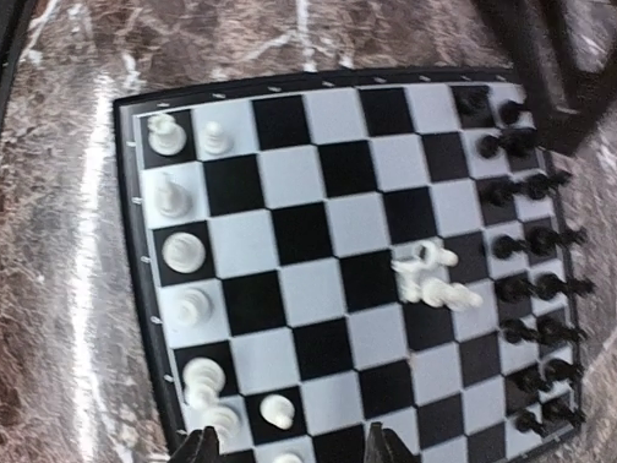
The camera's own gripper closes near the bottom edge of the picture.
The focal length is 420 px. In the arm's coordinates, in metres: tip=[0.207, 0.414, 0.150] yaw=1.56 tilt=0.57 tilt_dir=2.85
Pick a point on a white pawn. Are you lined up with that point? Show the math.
White pawn: at (276, 407)
Where the gripper would land: (251, 357)
Offset right in the picture ≈ 0.011 m
Offset up in the picture ≈ -0.026 m
Picture right, in the arm's axes = (cos(yaw), sin(yaw)) = (cos(1.56), sin(1.56)) = (0.011, 1.000)
Picture up, in the arm's axes = (-sin(yaw), cos(yaw)) = (-1.000, 0.011)
Move = offset right × picture right + offset up × picture up = 0.011 × (0.011, 1.000) + (-0.026) × (-1.000, 0.011) = (0.026, 0.011) m
Target = tip + move = (0.207, 0.414) + (0.026, 0.011) = (0.233, 0.425) m
Distance to move = √(0.026² + 0.011²) = 0.028 m
Lined up (within 0.02 m)? 0.028 ≥ 0.02, so no
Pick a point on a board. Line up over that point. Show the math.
Board: at (347, 168)
Where the gripper would land: (251, 357)
Offset right in the picture ≈ 0.053 m
Offset up in the picture ≈ 0.102 m
Picture right, in the arm's axes = (cos(yaw), sin(yaw)) = (cos(1.56), sin(1.56)) = (0.011, 1.000)
Picture up, in the arm's axes = (-sin(yaw), cos(yaw)) = (-1.000, 0.011)
Move = offset right × picture right + offset up × picture up = 0.053 × (0.011, 1.000) + 0.102 × (-1.000, 0.011) = (-0.101, 0.054) m
Target = tip + move = (0.207, 0.414) + (-0.101, 0.054) = (0.106, 0.468) m
Distance to move = √((-0.101)² + 0.054²) = 0.115 m
Already lined up (within 0.02 m)? 0.115 ≥ 0.02, so no
